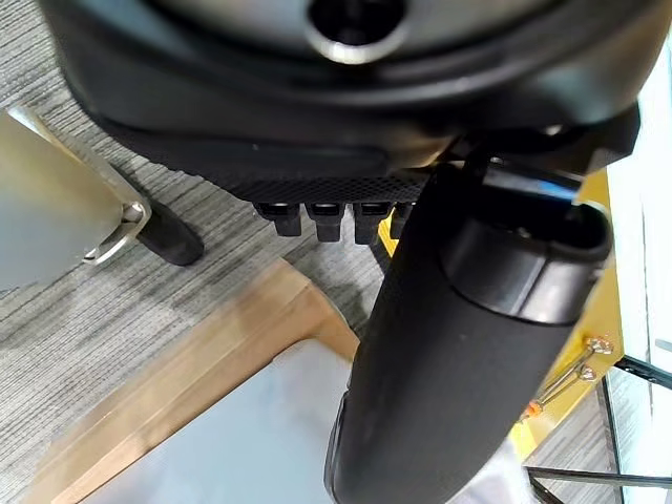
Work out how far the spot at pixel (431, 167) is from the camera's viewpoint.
8.0 centimetres.

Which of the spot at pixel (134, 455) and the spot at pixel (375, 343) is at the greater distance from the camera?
The spot at pixel (134, 455).

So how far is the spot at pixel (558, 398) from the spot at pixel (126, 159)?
108.6 centimetres.

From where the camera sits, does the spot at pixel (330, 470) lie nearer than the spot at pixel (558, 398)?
Yes.

